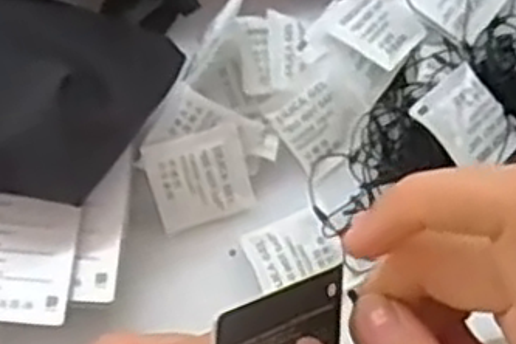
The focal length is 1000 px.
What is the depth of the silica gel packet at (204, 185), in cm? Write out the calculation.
Edge pixels: (148, 187), (247, 160)
Physical size ≈ 4.3 cm
Size in the image = sqrt((247 - 148)^2 + (187 - 160)^2) = 103 px
Distance from the camera = focal length * physical size / size in the image = 1000 * 4.3 / 103 = 41.7 cm
